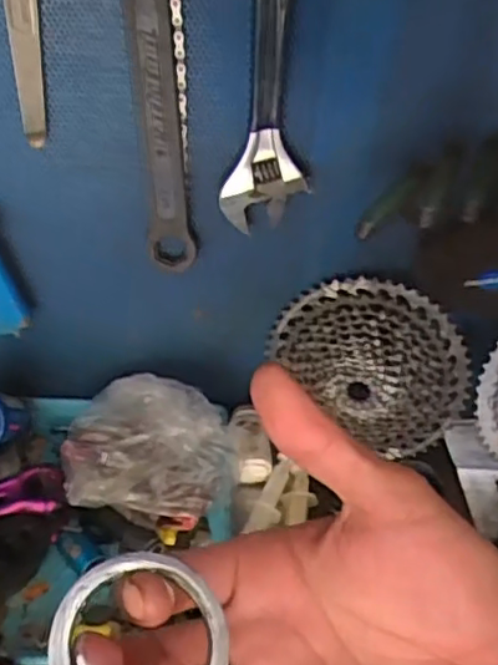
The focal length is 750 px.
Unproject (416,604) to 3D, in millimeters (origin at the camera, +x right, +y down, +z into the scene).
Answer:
(57, 92, 259)

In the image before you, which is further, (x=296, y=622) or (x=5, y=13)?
(x=5, y=13)

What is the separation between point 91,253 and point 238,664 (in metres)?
0.490

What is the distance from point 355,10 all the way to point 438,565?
0.476m

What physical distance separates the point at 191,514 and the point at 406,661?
434mm

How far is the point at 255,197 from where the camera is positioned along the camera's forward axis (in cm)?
64.9

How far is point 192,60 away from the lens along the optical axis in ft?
1.909

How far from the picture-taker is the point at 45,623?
626 mm

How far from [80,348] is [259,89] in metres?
0.313

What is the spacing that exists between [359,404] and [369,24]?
0.338 meters

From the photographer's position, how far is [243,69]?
0.592m

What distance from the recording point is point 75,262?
0.693 m

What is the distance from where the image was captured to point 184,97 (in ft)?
1.974

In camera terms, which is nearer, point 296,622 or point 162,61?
point 296,622

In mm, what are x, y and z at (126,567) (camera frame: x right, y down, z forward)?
(-36, 69, 220)

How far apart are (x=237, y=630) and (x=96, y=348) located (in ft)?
1.700

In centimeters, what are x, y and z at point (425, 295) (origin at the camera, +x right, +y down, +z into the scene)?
(16.3, -3.4, 70.5)

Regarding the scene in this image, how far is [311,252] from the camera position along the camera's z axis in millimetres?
702

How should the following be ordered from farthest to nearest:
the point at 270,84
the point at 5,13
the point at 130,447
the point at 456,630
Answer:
the point at 130,447 > the point at 270,84 > the point at 5,13 > the point at 456,630

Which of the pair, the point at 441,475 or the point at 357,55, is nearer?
the point at 357,55

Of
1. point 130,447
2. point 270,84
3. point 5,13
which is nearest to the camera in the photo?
point 5,13

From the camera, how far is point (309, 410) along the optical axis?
255 mm

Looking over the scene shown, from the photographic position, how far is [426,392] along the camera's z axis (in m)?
0.728
